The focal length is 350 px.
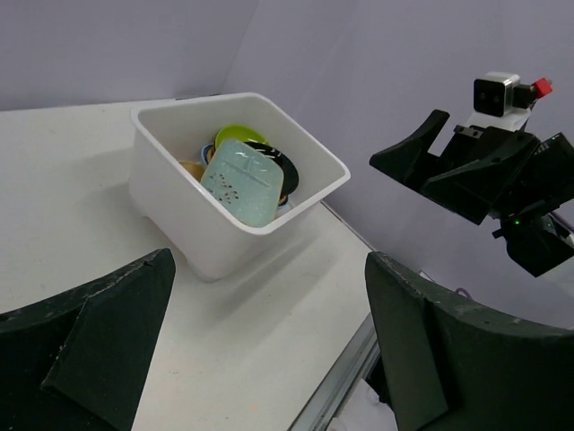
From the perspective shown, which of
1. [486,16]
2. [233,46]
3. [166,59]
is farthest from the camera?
[233,46]

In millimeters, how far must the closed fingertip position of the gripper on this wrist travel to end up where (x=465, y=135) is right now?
361

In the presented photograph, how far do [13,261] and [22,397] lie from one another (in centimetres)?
48.7

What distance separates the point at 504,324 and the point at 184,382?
17.99 inches

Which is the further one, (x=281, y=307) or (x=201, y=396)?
(x=281, y=307)

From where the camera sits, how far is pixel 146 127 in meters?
0.553

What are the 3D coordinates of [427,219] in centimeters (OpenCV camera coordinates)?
(35.2, 0.2, 84.1)

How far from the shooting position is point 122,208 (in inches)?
23.18

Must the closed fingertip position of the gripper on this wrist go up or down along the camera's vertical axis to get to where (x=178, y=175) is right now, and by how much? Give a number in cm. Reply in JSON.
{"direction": "up", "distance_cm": 7.6}

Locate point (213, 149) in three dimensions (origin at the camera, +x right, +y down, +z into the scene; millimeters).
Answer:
(-130, -134, 680)

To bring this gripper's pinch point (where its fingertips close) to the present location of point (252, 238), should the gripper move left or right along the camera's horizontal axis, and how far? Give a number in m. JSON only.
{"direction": "left", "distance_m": 0.032}

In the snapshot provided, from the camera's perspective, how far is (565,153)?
0.379 metres

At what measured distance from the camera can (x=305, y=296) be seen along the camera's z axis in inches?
25.65

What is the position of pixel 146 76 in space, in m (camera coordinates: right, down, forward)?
(-0.304, -0.323, 0.796)

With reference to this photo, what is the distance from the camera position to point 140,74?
0.776 m

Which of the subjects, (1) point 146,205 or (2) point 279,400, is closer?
(2) point 279,400

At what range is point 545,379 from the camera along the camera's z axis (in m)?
0.052

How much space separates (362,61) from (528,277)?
60.4cm

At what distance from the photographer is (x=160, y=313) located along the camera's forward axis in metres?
0.137

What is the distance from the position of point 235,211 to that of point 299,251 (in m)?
0.211

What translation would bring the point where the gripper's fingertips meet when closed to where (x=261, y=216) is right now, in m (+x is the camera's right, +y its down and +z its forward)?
(-0.025, -0.020, 0.426)

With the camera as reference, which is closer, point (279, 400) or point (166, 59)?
point (279, 400)

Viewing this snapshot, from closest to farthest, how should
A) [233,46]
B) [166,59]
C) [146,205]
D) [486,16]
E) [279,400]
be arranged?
[279,400] < [146,205] < [486,16] < [166,59] < [233,46]

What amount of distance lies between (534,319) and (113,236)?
88.5 cm

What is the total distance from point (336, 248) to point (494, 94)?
1.553ft

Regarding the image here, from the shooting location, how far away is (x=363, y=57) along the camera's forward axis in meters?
0.790

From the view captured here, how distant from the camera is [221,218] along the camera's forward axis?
460mm
